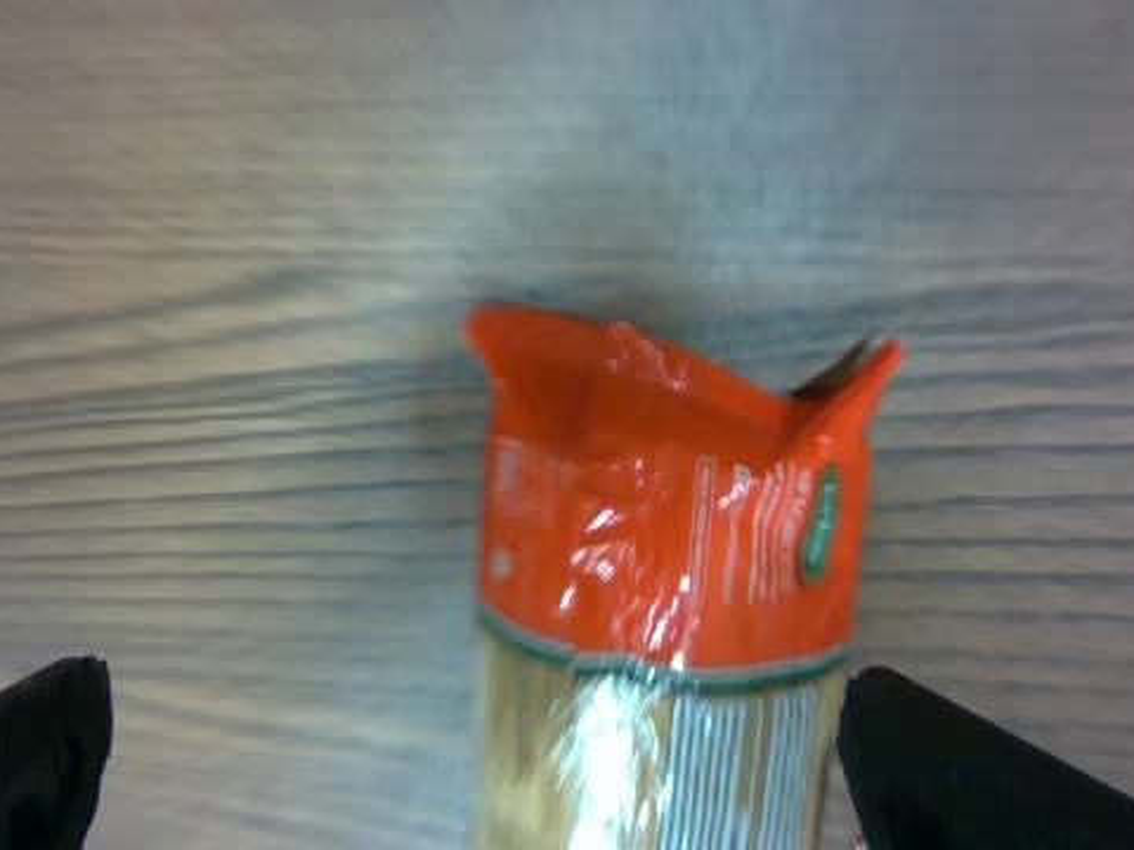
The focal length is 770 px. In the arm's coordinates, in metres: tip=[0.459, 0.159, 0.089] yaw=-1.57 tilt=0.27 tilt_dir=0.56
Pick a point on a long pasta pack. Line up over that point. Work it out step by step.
Long pasta pack: at (669, 522)
Going straight down, the gripper lands at: (522, 533)
Error right in the picture: about 0.028 m
Error up in the picture: about 0.006 m
Picture right, in the arm's axes = (cos(yaw), sin(yaw)) = (cos(-1.57), sin(-1.57)) = (0.001, -1.000)
Picture up, in the arm's axes = (-sin(yaw), cos(yaw)) = (1.000, 0.001)
Move = error right * picture right + error up * picture up = 0.028 * (0.001, -1.000) + 0.006 * (1.000, 0.001) = (0.006, -0.028) m
Goal = tip + move = (0.459, 0.159) + (0.006, -0.028) = (0.465, 0.131) m
Distance to move = sqrt(0.006^2 + (-0.028)^2) = 0.029 m
Lined up to begin with (within 0.02 m)? 0.029 >= 0.02, so no
